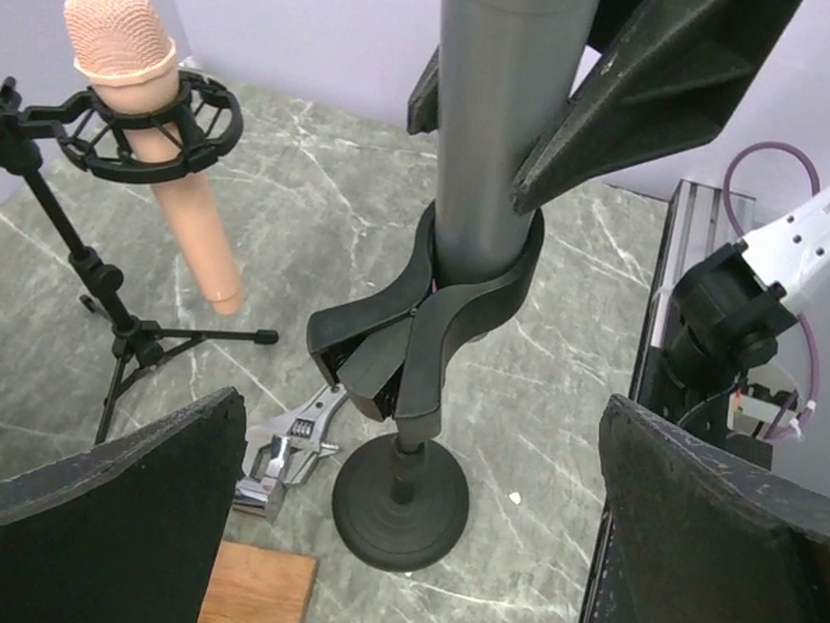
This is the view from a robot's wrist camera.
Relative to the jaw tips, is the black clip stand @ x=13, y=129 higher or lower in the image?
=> Higher.
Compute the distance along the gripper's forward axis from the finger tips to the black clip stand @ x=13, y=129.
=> 0.220 metres.
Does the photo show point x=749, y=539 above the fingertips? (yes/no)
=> No.
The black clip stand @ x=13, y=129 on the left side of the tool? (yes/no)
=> Yes.
